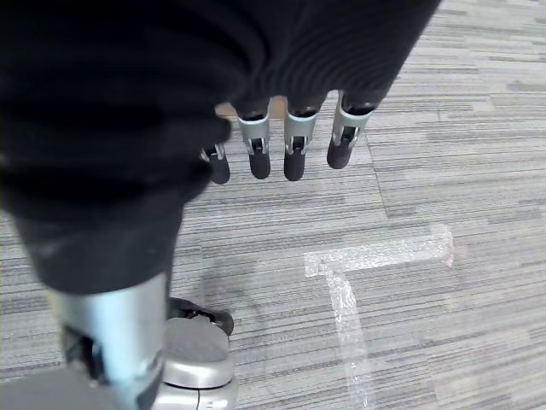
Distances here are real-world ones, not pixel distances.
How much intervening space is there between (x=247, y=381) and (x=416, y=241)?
481 mm

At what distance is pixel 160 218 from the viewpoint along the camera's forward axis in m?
0.06

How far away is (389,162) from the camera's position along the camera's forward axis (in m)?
0.69

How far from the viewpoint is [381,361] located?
543 millimetres

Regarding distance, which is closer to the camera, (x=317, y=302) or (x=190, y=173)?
(x=190, y=173)

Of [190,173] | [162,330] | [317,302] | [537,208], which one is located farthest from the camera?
[537,208]

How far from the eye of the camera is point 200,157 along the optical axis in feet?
0.21

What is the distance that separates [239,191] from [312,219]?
18.1 cm

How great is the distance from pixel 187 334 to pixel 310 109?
270 millimetres

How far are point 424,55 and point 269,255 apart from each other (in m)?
0.80

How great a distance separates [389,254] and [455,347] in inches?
9.02

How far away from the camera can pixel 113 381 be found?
77 mm

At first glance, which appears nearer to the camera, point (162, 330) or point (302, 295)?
point (162, 330)

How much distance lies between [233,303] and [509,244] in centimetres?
68.7

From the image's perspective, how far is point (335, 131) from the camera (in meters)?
0.15

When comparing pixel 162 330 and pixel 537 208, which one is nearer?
pixel 162 330

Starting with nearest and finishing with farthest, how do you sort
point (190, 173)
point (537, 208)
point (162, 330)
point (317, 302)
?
1. point (190, 173)
2. point (162, 330)
3. point (317, 302)
4. point (537, 208)

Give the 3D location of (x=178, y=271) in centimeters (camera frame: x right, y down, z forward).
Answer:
(-16.5, 10.6, 54.2)

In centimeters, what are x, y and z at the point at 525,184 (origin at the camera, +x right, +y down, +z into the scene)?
(71.7, -9.3, 71.5)

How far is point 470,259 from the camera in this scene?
629 mm

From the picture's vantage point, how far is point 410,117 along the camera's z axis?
0.74 meters

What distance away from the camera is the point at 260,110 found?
0.12 meters

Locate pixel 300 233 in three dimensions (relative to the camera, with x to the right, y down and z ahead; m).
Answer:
(0.092, 0.033, 0.602)
